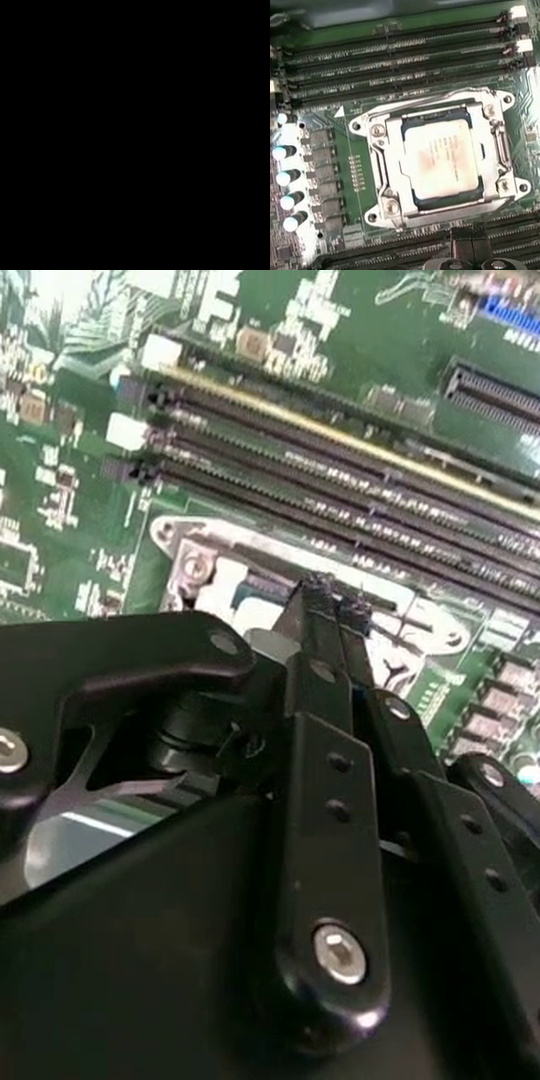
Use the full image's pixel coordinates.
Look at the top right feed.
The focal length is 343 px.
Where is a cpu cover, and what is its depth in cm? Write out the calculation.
Pixel: (389, 157)
Opposite edges: (373, 171), (508, 145)
Size in pixels = √((508 - 373)² + (171 - 145)²) = 137 px
Physical size ≈ 8.3 cm
Distance from the camera = focal length × physical size / size in pixels = 343 × 8.3 / 137 = 20.8 cm
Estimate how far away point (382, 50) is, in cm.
20.8
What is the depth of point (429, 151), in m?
0.20
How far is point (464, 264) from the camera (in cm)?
11.4
